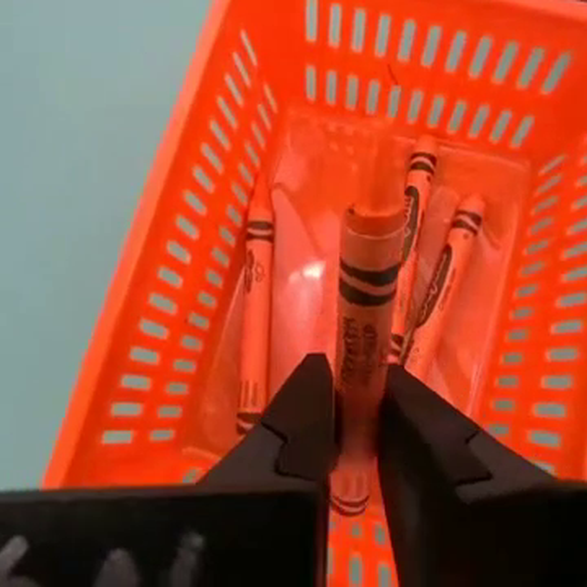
1. Must the jaws be moved left so they line up with the orange bin at (496, 35)?
no
2. Up or down, in the image from the gripper's camera, to point the fingers at the orange bin at (496, 35)?
up
3. How far does the hand need to go straight ahead to be even with the orange bin at (496, 35)? I need it in millimetres.
68mm
